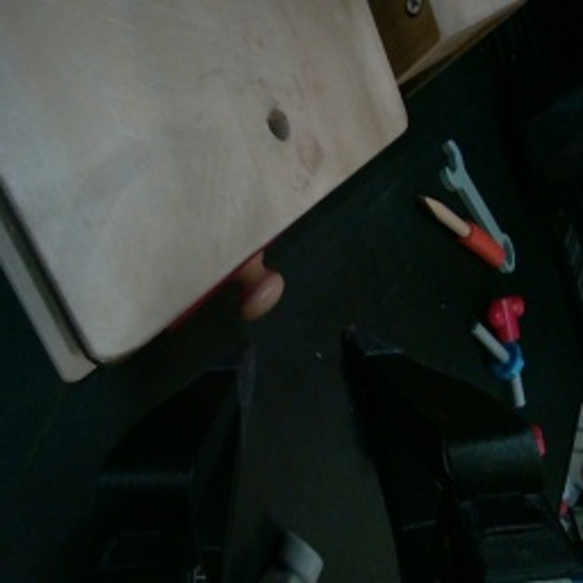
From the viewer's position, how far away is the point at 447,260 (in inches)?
15.03

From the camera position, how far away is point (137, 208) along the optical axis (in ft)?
0.29

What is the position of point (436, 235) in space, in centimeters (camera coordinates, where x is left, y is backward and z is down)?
(-15.2, -37.6, -4.7)

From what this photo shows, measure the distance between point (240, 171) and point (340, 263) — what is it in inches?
7.35

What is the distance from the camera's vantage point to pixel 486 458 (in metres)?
0.07

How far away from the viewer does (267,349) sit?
23.7cm

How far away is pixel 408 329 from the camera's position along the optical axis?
32.6cm

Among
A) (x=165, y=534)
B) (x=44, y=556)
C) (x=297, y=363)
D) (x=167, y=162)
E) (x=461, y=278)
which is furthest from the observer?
(x=461, y=278)

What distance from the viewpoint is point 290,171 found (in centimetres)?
11.9

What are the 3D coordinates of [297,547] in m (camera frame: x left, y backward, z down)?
(-0.003, -0.200, 0.107)

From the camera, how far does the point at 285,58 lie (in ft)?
0.41

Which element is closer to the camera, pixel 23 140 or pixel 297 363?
pixel 23 140

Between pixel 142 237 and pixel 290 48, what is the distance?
0.08 meters

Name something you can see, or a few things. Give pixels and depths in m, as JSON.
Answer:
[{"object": "wooden panel", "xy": [183, 162], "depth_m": 0.098}, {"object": "orange stub", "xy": [265, 290], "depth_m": 0.162}]

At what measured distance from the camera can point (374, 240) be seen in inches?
12.41

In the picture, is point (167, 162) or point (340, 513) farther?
point (340, 513)

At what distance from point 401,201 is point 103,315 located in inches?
12.38

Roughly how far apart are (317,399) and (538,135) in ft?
1.57
